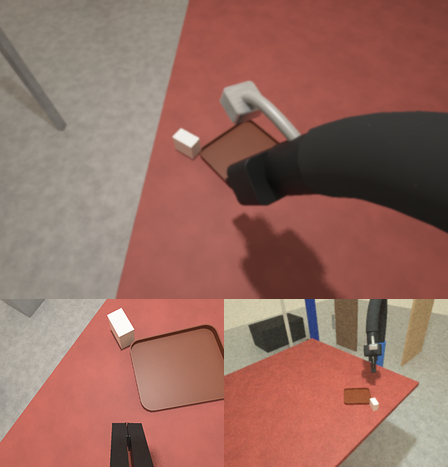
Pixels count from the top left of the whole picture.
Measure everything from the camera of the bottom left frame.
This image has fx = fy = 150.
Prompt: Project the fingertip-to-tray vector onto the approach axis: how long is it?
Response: It's 0.128 m.

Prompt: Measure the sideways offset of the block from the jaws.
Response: Roughly 0.002 m to the left for the block.

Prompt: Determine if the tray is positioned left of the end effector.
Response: no

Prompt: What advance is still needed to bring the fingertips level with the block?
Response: Close to 0.138 m.

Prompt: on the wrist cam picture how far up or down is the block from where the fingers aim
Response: Roughly 0.099 m up.

